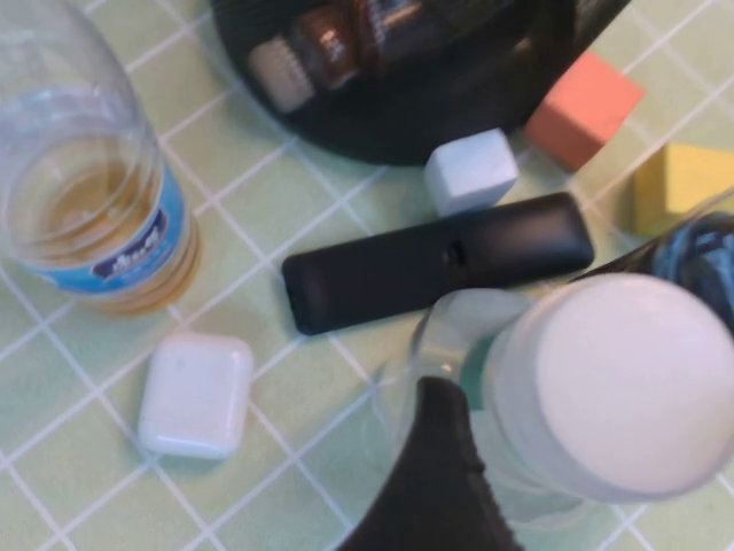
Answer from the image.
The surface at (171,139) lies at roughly 33.2 centimeters from the camera.
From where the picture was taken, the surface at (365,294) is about 30.8 centimeters away.
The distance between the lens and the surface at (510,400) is 12.3 centimeters.
